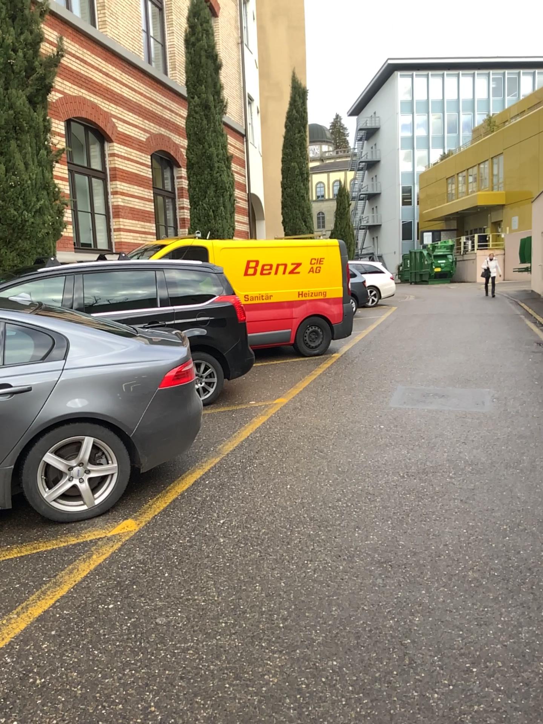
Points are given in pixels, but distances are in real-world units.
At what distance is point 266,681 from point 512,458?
2.88 metres

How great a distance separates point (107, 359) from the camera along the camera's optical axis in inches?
154

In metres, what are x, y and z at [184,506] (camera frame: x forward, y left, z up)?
(3.89, 0.56, -0.99)

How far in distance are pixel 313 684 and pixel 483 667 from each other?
2.15 feet

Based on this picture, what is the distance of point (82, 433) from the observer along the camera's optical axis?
145 inches

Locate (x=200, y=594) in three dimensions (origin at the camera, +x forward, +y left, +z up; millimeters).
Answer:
(2855, 331, -1142)

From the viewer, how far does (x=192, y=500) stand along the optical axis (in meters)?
3.98

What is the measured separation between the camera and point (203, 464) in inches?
184

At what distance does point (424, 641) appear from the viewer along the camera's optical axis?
2.45 meters

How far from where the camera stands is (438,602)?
8.93 ft

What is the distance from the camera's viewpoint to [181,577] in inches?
119

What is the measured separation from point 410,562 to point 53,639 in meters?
1.73

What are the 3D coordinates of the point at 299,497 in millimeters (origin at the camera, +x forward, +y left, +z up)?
(3982, -196, -954)

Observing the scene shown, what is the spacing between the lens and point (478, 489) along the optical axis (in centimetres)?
398

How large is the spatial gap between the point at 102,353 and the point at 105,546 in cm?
128

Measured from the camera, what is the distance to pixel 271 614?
8.77 feet

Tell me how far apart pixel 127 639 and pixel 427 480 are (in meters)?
2.38

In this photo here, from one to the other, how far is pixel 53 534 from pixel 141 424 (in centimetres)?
82
